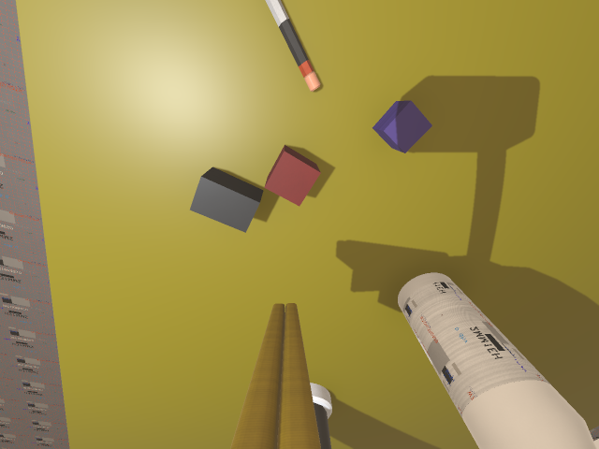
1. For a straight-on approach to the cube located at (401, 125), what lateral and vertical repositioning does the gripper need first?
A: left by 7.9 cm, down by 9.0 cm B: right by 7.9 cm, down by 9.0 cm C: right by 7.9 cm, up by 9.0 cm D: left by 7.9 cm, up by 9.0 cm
C
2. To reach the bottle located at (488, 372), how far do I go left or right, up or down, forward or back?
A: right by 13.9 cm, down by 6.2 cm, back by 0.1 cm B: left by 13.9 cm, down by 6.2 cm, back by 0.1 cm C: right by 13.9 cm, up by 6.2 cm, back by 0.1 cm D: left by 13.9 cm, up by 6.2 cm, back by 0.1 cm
A
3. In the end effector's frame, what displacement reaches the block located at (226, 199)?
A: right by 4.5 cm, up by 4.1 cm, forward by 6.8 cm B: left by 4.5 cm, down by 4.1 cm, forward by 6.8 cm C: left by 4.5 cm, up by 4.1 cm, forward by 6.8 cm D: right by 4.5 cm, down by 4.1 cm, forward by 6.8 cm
C
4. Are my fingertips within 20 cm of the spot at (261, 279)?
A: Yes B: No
A
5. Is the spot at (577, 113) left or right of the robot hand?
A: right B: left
A
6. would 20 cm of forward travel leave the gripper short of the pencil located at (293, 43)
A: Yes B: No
B
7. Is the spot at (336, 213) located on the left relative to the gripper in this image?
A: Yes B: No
B
